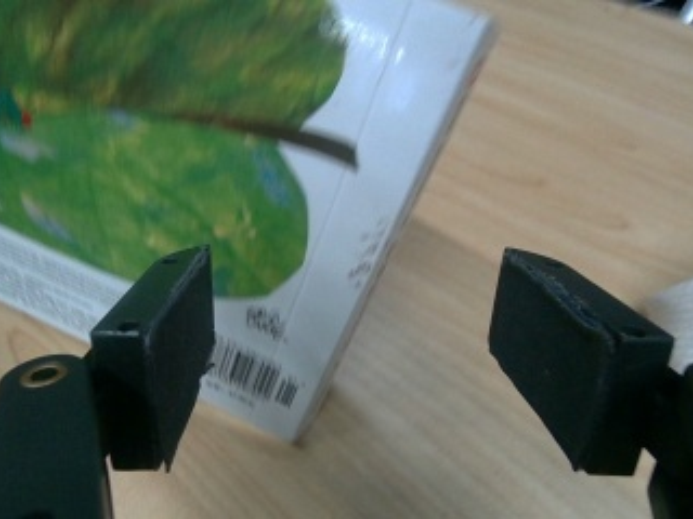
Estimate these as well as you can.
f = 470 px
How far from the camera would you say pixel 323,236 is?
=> 5.2 inches
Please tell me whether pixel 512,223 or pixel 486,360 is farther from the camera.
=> pixel 512,223
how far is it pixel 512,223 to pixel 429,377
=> 3.7 inches
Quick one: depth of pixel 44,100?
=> 5.6 inches
